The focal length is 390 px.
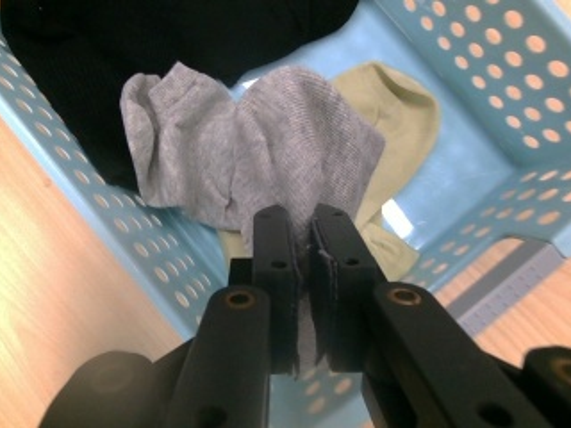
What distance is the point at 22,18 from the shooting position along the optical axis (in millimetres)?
207

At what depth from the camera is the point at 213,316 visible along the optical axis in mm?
65

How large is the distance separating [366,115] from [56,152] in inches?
6.78

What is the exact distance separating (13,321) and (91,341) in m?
0.056

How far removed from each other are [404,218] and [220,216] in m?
0.114

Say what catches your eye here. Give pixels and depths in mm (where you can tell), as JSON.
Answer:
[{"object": "grey sock", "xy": [261, 152]}, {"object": "pale yellow sock", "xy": [395, 115], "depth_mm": 243}]

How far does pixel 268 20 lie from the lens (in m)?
0.232

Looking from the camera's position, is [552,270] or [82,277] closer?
[552,270]

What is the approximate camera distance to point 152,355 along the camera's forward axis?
24.8 centimetres

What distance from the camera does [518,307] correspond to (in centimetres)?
25.0

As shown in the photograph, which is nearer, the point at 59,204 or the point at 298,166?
the point at 298,166

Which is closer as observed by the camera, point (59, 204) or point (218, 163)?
point (218, 163)

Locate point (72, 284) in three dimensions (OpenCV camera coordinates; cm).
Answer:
(-14.1, 4.7, 24.8)

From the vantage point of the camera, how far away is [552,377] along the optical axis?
0.181 ft

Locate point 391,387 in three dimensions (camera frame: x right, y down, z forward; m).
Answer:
(0.019, 0.031, 0.071)

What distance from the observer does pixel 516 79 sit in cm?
20.4

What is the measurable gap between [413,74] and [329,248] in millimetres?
200

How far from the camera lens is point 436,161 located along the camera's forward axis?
247mm
